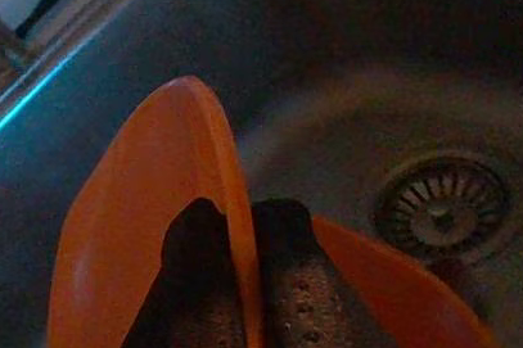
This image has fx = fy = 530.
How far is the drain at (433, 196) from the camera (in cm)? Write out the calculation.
Physical span ≈ 7.5 cm
Edge pixels: (413, 165), (470, 251)
Apparent span = √((470 − 413)² + (251 − 165)²) = 103 px
Distance = focal length × physical span ÷ apparent span = 530 × 7.5 ÷ 103 = 38.6 cm
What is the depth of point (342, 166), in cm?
40.9
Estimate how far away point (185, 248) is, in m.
0.079
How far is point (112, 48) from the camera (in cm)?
37.8
